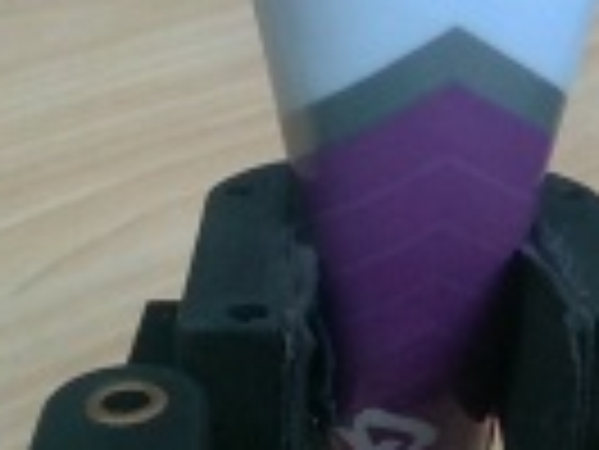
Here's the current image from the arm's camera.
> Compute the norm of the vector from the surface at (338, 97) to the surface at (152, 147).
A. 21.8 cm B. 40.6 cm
A. 21.8 cm
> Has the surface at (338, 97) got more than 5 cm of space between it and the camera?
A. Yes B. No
A. Yes
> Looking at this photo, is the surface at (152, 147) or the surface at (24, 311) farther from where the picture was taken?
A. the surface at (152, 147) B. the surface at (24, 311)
A. the surface at (152, 147)
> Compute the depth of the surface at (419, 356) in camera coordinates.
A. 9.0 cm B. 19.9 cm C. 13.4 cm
A. 9.0 cm
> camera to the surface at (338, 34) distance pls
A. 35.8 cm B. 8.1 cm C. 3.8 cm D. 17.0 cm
B. 8.1 cm
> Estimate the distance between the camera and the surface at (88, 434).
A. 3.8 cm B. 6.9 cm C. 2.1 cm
B. 6.9 cm
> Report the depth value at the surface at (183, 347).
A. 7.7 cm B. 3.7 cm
A. 7.7 cm
